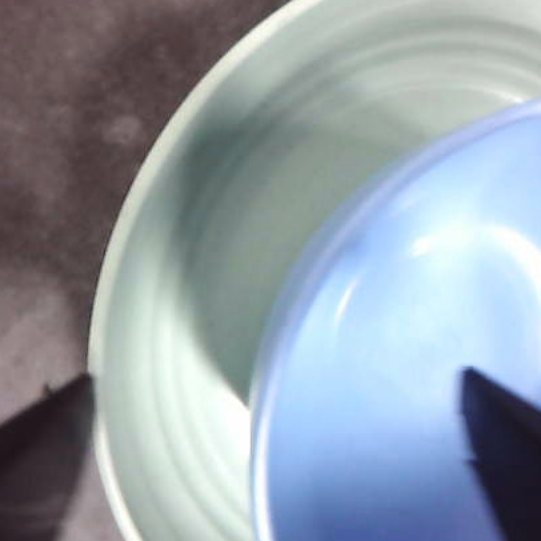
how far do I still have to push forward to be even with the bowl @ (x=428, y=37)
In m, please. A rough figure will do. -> 0.06
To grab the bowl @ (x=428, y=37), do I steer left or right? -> right
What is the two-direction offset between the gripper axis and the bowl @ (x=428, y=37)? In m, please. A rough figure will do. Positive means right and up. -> 0.04, 0.07
